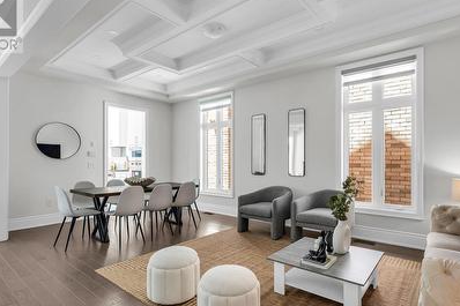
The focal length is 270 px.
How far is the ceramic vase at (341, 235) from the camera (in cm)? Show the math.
Endpoints: (341, 220), (341, 254)
Physical size ≈ 32.3 cm
Apparent size = 254 − 220 = 34 px
Distance from the camera = focal length × physical size / apparent size = 270 × 32.3 / 34 = 256.5 cm
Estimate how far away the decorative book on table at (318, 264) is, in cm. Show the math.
Endpoints: (301, 262), (337, 258)
Physical size ≈ 30.9 cm
Apparent size = √((337 − 301)² + (262 − 258)²) = 36 px
Distance from the camera = focal length × physical size / apparent size = 270 × 30.9 / 36 = 231.8 cm
